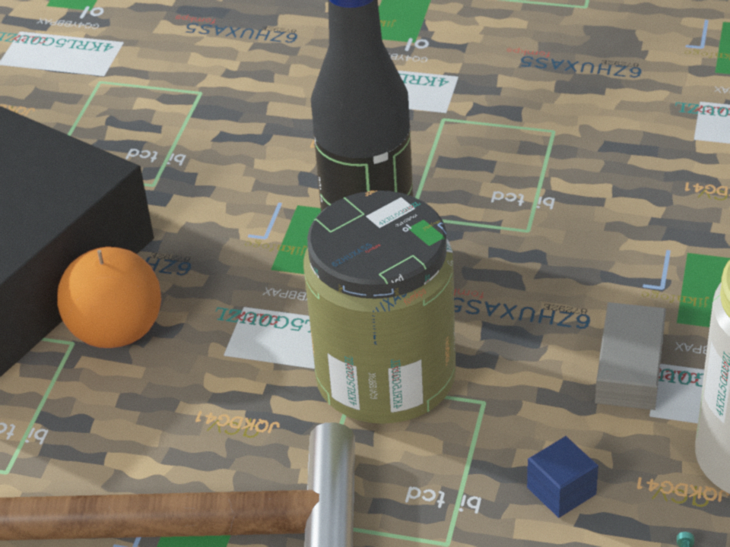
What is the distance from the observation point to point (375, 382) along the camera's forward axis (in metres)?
0.973

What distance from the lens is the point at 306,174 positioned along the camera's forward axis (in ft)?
3.872

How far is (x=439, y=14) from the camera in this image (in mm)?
1315

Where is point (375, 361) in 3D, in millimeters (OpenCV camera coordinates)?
(6, 51, 960)

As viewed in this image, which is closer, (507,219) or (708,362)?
(708,362)

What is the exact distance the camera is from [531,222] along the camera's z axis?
3.707 feet

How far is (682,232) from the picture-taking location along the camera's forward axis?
111.5 cm

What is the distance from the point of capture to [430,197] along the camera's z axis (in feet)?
3.789

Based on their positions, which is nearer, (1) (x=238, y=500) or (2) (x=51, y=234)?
(1) (x=238, y=500)

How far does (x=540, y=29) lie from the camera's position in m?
1.293

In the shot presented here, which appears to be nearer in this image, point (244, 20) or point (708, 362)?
point (708, 362)

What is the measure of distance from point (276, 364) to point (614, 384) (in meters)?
0.211

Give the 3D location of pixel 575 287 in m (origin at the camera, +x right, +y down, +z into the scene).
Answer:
(0.137, 0.009, 1.082)

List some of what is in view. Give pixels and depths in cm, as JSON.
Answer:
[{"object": "block", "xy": [630, 356], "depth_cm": 100.4}]

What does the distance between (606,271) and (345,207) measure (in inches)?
8.38

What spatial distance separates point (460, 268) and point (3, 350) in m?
0.300

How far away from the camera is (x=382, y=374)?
0.968 m

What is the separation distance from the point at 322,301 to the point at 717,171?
354 mm
